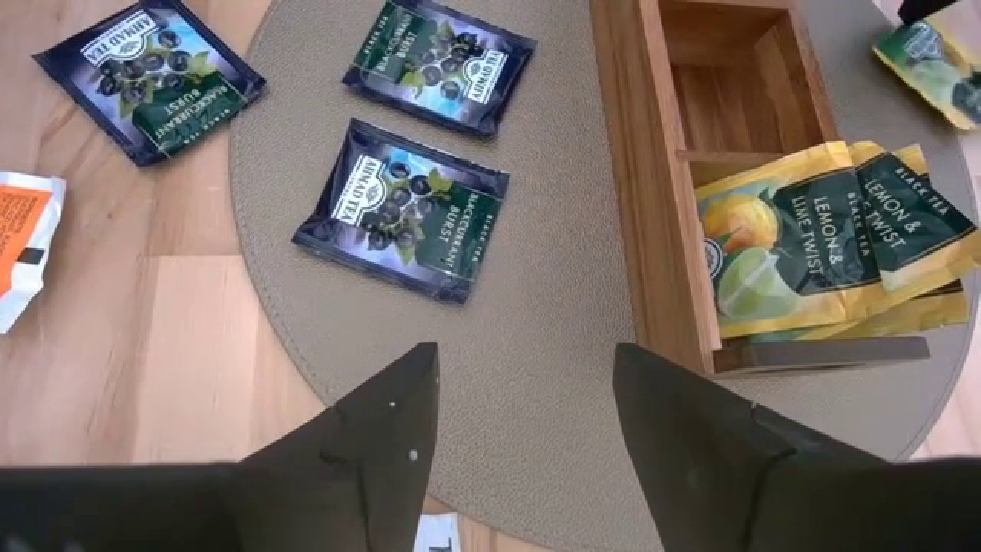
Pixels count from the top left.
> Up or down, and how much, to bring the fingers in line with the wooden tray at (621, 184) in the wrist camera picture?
15 mm up.
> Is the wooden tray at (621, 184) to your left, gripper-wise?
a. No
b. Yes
a
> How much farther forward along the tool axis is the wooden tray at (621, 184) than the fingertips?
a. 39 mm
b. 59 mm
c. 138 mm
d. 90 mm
c
